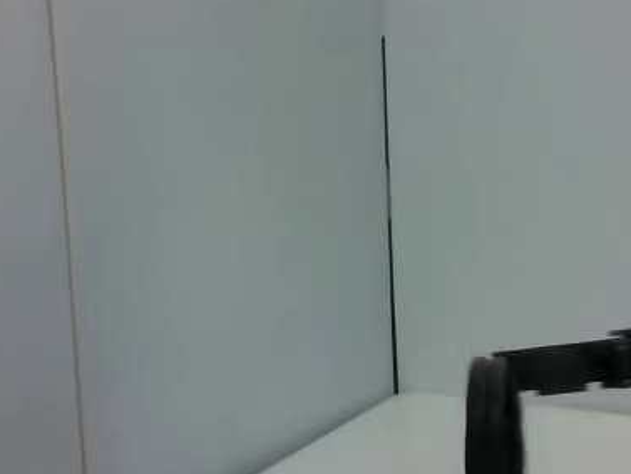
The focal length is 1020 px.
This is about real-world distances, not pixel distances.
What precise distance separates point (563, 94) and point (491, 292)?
173 mm

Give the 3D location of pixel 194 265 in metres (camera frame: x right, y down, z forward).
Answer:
(-0.080, 0.019, 0.672)

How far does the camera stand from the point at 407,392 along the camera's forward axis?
0.930 m

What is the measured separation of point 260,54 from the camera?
28.65 inches

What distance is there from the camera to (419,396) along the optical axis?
92.2 centimetres

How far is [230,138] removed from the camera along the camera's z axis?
27.53 inches

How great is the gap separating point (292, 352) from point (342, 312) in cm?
7.9

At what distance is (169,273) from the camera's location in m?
0.650

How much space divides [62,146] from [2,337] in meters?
0.112

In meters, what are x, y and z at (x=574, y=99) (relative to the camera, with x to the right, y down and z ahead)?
(0.198, -0.106, 0.812)

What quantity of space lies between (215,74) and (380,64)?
0.780 ft

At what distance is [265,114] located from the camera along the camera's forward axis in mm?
735

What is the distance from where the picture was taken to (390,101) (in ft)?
2.921

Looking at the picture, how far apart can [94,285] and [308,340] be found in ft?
0.821

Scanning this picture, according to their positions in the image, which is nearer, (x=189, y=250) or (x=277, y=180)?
(x=189, y=250)

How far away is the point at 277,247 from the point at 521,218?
216mm

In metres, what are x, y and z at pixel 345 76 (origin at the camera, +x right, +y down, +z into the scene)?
(0.024, -0.130, 0.831)

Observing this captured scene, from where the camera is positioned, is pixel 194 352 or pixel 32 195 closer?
pixel 32 195

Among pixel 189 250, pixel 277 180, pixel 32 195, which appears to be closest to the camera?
pixel 32 195

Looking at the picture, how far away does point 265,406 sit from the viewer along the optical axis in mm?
750

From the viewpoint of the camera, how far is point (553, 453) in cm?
75.9

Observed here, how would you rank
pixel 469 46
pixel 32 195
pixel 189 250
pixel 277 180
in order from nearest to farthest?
pixel 32 195
pixel 189 250
pixel 277 180
pixel 469 46

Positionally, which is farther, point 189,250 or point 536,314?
point 536,314
